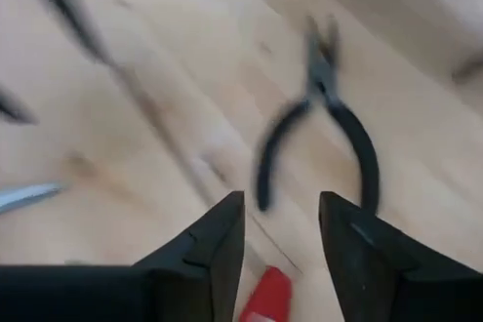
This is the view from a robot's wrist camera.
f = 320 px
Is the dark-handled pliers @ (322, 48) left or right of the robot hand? right
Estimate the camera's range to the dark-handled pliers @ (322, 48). 232 mm
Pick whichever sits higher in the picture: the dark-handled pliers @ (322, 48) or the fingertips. the dark-handled pliers @ (322, 48)
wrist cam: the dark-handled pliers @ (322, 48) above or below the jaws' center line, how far up by 43 mm
